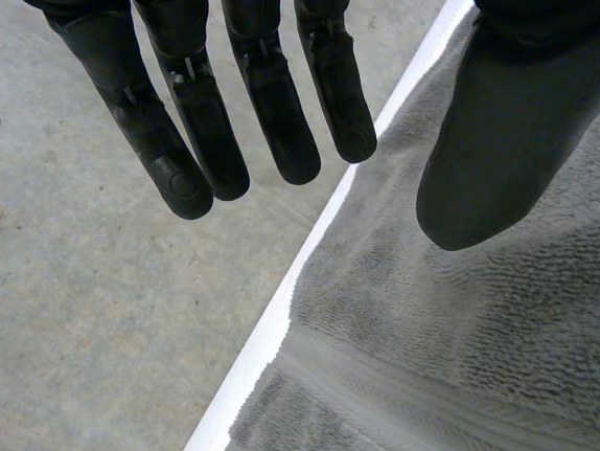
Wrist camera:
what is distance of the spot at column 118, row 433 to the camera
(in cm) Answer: 60 cm
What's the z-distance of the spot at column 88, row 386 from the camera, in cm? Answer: 59 cm
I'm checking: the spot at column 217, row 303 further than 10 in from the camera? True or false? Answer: True
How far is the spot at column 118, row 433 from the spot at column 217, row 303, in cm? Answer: 23 cm
